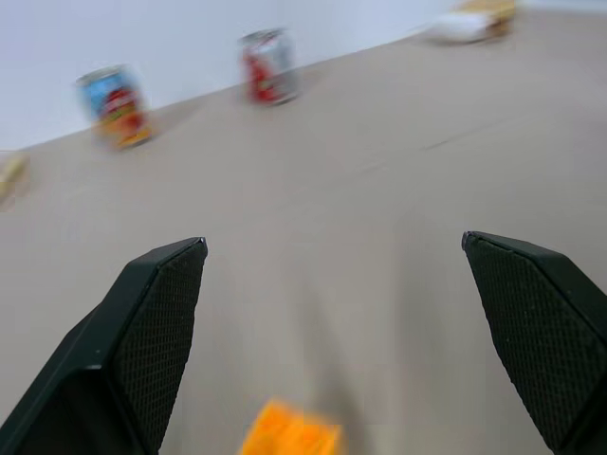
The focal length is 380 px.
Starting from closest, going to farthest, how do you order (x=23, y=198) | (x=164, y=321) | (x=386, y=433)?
(x=164, y=321) < (x=386, y=433) < (x=23, y=198)

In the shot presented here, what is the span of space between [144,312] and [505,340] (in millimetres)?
75

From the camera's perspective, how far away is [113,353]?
0.057 meters

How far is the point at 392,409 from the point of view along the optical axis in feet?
0.560

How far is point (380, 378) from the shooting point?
0.185 meters

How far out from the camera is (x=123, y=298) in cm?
6.6

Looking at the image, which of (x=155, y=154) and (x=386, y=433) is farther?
(x=155, y=154)

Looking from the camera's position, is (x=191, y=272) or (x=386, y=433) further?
(x=386, y=433)

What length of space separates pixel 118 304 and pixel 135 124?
1.548ft

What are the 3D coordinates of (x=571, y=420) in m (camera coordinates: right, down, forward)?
(0.046, 0.033, 0.062)

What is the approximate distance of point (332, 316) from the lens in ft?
0.727

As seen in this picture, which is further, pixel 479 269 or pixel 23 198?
pixel 23 198

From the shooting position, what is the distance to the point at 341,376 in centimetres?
19.1

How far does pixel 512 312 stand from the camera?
79 millimetres

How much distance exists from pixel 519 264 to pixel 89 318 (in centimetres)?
8.3

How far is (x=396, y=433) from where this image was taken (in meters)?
0.161

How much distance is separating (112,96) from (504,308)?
49.6 cm

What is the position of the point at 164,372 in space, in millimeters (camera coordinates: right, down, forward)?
(-27, 28, 71)

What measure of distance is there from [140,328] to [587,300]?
0.252ft

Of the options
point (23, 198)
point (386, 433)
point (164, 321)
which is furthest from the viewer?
point (23, 198)

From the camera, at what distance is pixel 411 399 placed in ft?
0.560

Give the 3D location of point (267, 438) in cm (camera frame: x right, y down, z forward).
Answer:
(-1.3, 8.1, 14.1)

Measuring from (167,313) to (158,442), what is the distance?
0.93 inches
